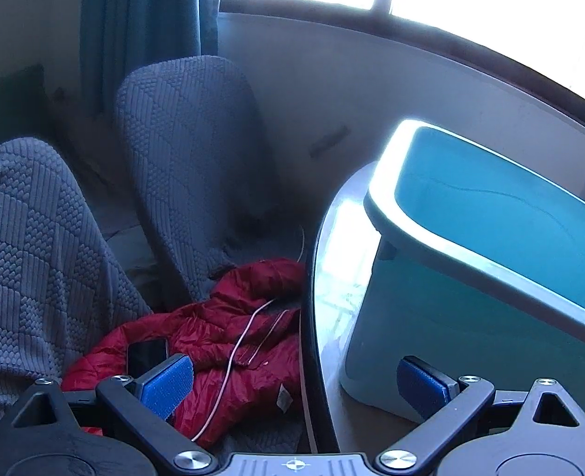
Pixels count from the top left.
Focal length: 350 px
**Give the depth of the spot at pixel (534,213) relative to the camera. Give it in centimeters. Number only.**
29.5

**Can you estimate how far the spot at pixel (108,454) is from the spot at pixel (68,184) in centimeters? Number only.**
50.4

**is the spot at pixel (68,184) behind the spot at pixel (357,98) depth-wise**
no

